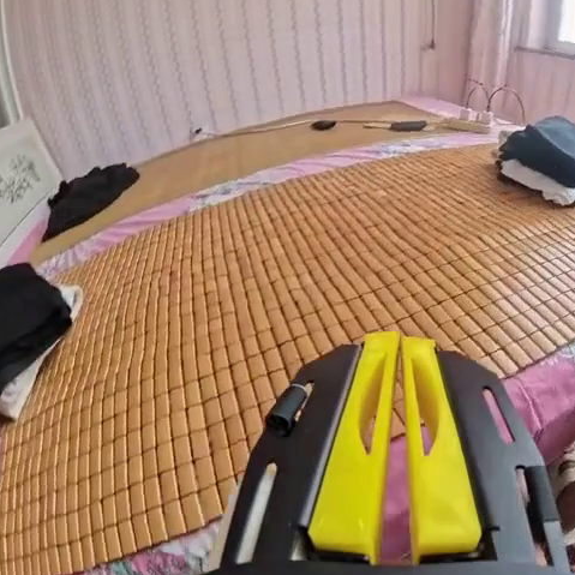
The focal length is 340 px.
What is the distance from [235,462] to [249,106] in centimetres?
178.1

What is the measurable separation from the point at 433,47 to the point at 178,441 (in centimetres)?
224.2

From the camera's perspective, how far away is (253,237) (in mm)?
732

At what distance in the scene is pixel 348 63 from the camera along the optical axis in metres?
1.659

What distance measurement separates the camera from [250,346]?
1.563 feet

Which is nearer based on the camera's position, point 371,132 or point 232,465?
point 232,465

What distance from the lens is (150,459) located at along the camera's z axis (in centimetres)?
37.0

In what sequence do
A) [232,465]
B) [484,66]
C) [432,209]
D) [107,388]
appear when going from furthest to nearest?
[484,66], [432,209], [107,388], [232,465]

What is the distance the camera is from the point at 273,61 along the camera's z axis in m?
1.597

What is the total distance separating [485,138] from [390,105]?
0.819 meters

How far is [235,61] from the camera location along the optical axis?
1.566 metres

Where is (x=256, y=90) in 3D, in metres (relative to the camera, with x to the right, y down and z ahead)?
(-0.225, -1.019, 1.670)

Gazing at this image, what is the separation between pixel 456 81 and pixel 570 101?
2.524ft

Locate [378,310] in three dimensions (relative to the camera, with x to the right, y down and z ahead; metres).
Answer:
(0.130, 0.032, 0.473)

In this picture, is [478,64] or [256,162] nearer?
[256,162]

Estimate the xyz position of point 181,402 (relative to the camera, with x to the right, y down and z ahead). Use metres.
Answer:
(-0.144, 0.142, 0.427)

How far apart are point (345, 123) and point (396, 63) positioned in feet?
2.202

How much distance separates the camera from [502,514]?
0.157 feet

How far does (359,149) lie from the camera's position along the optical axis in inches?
43.62

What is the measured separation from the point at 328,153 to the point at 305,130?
0.423 meters

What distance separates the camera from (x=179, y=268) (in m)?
0.700

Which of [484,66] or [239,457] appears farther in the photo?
[484,66]

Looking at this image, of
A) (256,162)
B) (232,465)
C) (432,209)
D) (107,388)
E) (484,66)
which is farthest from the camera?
(484,66)
